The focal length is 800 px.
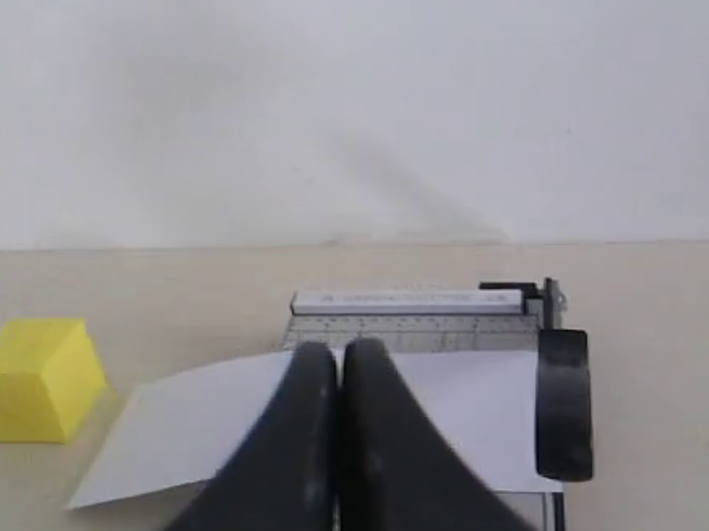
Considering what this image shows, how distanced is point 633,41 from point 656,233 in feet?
0.538

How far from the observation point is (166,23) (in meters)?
0.649

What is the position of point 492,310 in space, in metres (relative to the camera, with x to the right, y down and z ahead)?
(0.093, 0.030, 0.549)

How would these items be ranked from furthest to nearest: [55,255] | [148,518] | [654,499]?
[55,255]
[148,518]
[654,499]

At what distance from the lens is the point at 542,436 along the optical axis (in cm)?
26.1

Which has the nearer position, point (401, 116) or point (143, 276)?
point (401, 116)

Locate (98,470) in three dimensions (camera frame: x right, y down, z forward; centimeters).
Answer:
(-16.6, 13.1, 53.5)

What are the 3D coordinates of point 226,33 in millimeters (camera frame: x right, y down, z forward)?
(-106, -191, 642)

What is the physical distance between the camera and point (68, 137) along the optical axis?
73.5 cm

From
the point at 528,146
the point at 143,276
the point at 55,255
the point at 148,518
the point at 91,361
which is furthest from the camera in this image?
the point at 55,255

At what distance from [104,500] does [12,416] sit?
103mm

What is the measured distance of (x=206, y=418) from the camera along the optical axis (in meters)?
0.506

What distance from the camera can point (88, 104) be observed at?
0.711 m

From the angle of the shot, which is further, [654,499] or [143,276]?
[143,276]

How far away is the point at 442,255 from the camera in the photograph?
2.284ft

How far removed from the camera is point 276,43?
0.637m

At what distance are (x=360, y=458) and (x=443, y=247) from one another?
24.58 inches

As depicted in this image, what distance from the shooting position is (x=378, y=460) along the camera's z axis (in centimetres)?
8.7

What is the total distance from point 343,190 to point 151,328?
199 mm

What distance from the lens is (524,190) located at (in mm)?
662

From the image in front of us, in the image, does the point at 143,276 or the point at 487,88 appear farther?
the point at 143,276

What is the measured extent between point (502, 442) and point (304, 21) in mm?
357
